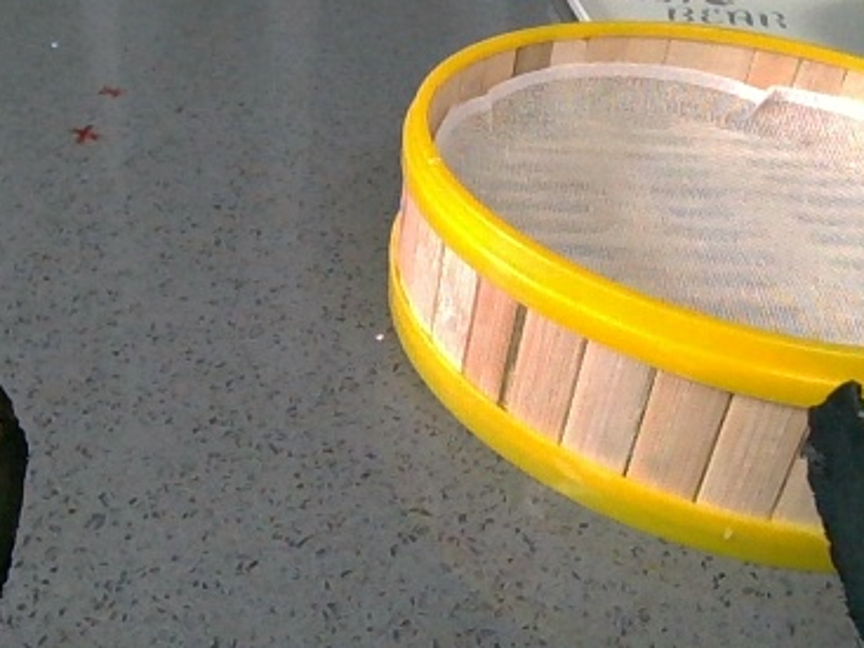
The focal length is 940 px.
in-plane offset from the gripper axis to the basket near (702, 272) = 4.5 inches to the right and 3.7 inches down.
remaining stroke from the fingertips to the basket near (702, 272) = 7.1 inches.
